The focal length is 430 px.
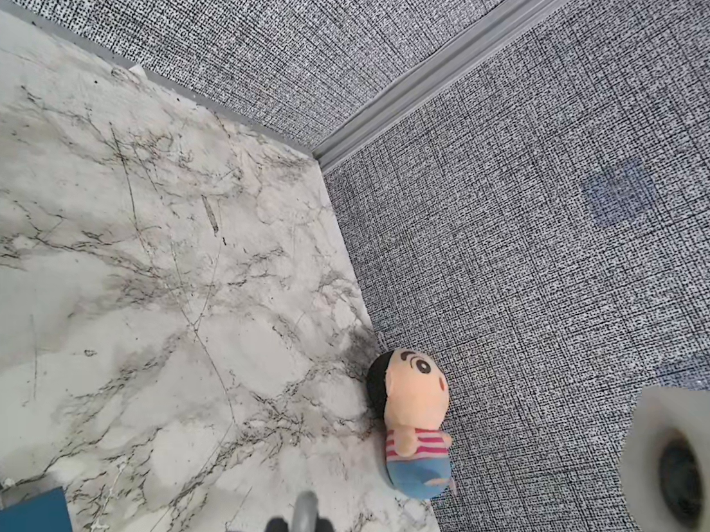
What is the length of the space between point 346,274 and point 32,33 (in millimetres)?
463

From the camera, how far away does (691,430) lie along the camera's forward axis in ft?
0.325

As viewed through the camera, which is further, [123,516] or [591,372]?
[591,372]

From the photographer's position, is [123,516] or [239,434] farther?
[239,434]

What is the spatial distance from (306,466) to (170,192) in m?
0.294

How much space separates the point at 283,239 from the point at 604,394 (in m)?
0.451

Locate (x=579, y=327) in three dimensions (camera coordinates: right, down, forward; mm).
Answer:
(289, 79, 615)

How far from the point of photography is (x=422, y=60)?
70.7 centimetres

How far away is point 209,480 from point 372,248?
49.5 cm

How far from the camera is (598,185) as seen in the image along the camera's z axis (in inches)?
24.34

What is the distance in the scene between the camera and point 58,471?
23.6cm

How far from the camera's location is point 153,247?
0.370 meters

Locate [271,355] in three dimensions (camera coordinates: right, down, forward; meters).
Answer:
(-0.091, 0.090, 0.447)

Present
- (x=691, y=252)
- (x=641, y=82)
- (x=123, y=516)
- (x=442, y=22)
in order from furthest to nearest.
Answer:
(x=442, y=22) > (x=641, y=82) > (x=691, y=252) > (x=123, y=516)

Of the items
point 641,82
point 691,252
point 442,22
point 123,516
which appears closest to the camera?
point 123,516

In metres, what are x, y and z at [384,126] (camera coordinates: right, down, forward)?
(0.043, -0.216, 0.759)

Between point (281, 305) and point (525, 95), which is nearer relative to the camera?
point (281, 305)

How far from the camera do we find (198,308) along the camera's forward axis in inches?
15.23

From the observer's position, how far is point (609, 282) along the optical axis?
0.604 metres

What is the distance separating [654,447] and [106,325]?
32.1 centimetres

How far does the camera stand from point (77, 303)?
11.38 inches

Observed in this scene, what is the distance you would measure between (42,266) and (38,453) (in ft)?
0.392

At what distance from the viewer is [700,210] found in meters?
0.570
